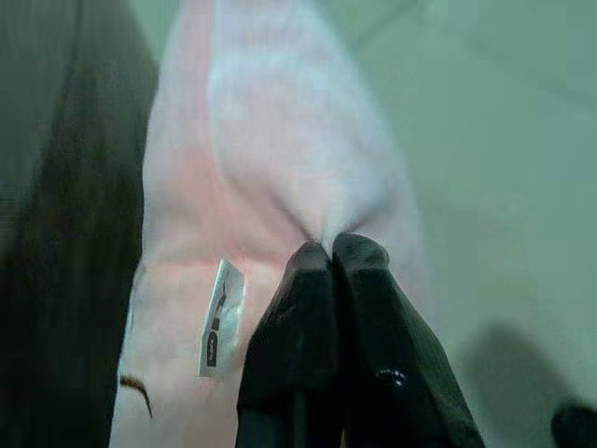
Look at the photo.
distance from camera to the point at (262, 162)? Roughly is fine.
about 0.12 metres

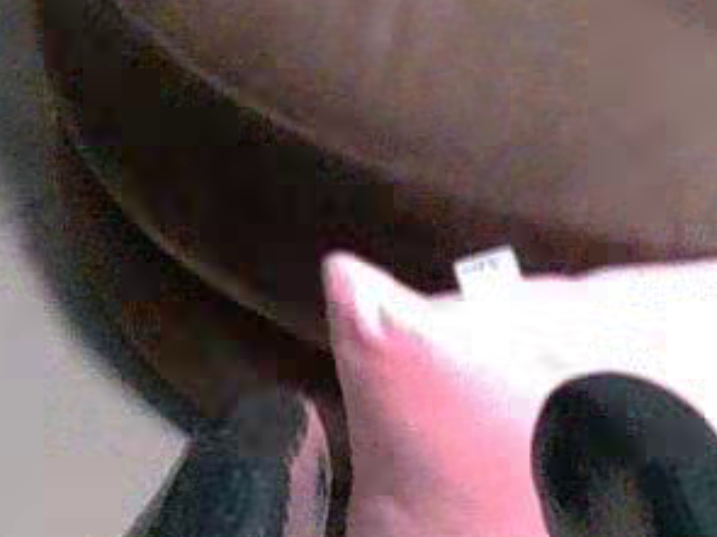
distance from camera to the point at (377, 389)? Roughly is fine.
about 0.47 metres

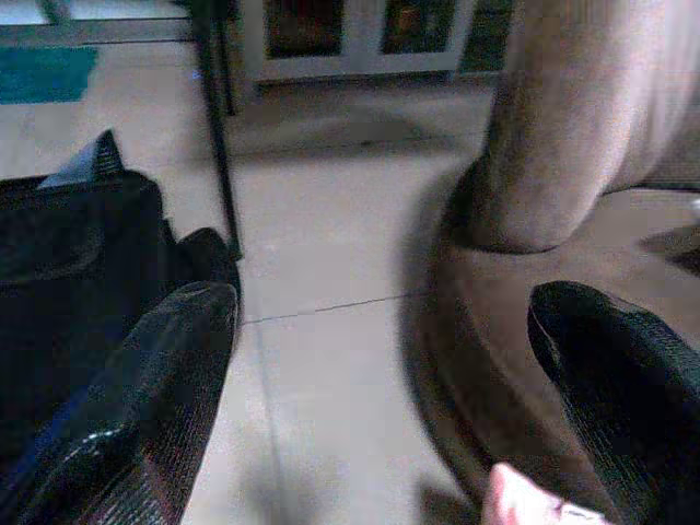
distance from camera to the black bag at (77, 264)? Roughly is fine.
about 0.64 metres

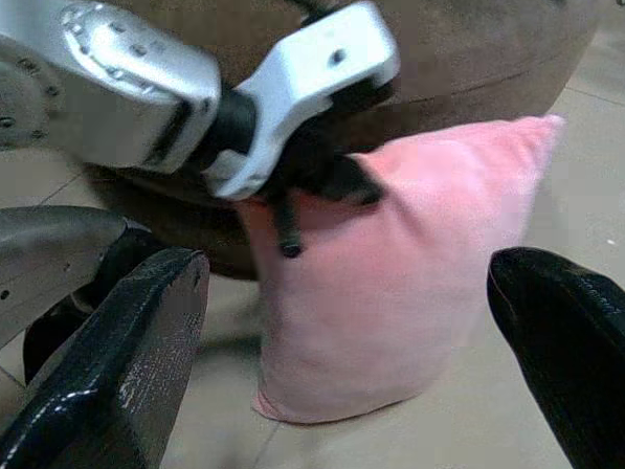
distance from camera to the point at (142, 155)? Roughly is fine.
about 0.20 metres

